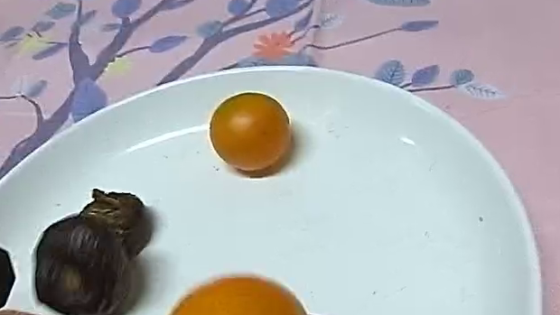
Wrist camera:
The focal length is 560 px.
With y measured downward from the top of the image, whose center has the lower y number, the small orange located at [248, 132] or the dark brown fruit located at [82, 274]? the small orange
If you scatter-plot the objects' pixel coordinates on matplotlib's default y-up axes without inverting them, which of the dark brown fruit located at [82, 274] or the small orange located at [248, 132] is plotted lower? the small orange
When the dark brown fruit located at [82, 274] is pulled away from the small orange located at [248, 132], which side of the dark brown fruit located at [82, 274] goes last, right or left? right
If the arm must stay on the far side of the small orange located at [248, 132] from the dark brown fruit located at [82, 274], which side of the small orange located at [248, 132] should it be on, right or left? right
